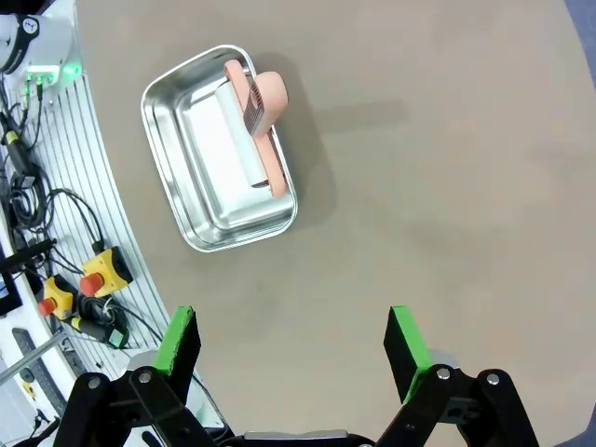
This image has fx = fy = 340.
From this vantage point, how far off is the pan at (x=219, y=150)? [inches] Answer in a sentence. The depth of the pan at (x=219, y=150) is 14.1 inches.
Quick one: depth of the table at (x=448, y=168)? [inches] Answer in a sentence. Seen from the camera, the table at (x=448, y=168) lies at a depth of 12.3 inches.
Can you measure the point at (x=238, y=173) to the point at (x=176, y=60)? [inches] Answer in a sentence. The point at (x=176, y=60) lies at a distance from the point at (x=238, y=173) of about 6.2 inches.
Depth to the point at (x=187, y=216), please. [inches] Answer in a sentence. The distance from the camera to the point at (x=187, y=216) is 13.4 inches.
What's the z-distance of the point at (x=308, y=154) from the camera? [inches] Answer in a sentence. The point at (x=308, y=154) has a depth from the camera of 13.4 inches.
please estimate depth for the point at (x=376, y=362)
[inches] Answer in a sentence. The distance from the camera to the point at (x=376, y=362) is 15.2 inches.
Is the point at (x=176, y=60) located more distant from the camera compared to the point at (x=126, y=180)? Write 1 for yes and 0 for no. 0
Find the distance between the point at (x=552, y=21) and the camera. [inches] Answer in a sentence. The camera's distance to the point at (x=552, y=21) comes out to 9.4 inches.
